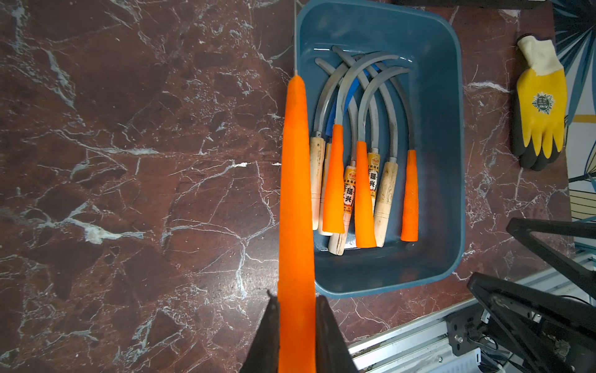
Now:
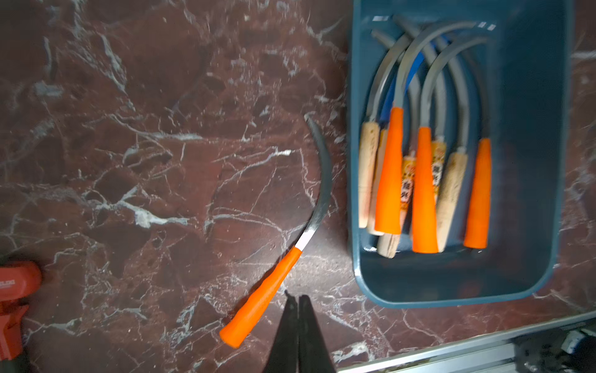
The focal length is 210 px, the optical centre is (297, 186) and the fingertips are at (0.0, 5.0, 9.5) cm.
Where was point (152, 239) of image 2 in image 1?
[104, 256]
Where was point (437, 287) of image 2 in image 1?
[381, 275]
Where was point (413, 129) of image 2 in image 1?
[353, 142]
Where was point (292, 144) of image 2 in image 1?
[248, 156]
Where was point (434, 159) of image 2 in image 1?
[371, 167]
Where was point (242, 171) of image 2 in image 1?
[200, 183]
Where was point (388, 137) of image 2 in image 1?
[332, 150]
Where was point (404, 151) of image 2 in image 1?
[346, 162]
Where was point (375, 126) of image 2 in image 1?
[321, 140]
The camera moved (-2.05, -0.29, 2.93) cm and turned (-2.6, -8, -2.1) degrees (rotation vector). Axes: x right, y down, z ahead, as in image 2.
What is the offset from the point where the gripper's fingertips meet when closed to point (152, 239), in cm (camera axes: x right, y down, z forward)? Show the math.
In image 1: (104, 256)
Lens distortion: small
Without the rotation = (104, 256) rotated by (2.6, 8, 2.1) degrees = (152, 233)
Disparity in y = 233 - 239 = -6 px, too small to triangulate
Estimated depth ≈ 27.4 cm
Right of the camera ≈ -19.1 cm
Down from the camera ≈ 6.6 cm
From the fingertips = (right, down, depth) - fingertips = (-19.1, 6.6, 27.4) - (0.0, 5.0, 9.5) = (-19.1, 1.6, 17.9) cm
Would the fingertips close on that exact spot? no
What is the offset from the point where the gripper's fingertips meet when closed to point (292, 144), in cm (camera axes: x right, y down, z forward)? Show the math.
In image 1: (248, 156)
Lens distortion: small
Without the rotation = (248, 156) rotated by (2.6, 8, 2.1) degrees = (279, 146)
Disparity in x = 279 - 292 = -13 px
Pixels from centre = 279 - 297 = -18 px
Depth = (focal length × move right - pixels from centre × move ahead) / disparity = (210 × (-2.05) - (-18) × 2.93) / (-13) = (-430.5 - (-52.74)) / (-13) = -377.76 / (-13) = 29.1 cm
Right of the camera ≈ -0.7 cm
Down from the camera ≈ -5.5 cm
From the fingertips = (right, down, depth) - fingertips = (-0.7, -5.5, 29.1) - (0.0, 5.0, 9.5) = (-0.7, -10.5, 19.6) cm
Would the fingertips close on that exact spot? no
